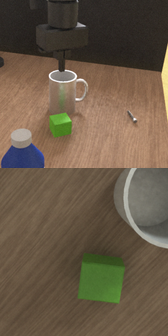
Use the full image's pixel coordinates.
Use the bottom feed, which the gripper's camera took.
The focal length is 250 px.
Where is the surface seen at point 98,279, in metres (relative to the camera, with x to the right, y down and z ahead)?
(0.015, 0.029, 0.257)

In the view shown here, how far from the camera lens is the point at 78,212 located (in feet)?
0.93

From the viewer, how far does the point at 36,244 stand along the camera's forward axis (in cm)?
29.3

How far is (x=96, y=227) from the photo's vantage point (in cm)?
28.5

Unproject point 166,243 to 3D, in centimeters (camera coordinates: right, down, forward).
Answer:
(6.1, -0.7, 18.3)

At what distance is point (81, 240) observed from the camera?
290 millimetres

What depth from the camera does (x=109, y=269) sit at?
0.834ft

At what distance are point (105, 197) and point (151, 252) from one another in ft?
0.27

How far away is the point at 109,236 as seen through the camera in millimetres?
287

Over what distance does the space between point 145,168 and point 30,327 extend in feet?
0.77

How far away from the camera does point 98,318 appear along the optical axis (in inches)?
12.26

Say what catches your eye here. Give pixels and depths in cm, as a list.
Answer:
- block (101,278): 25.7 cm

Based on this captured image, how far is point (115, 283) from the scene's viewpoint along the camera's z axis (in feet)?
0.84
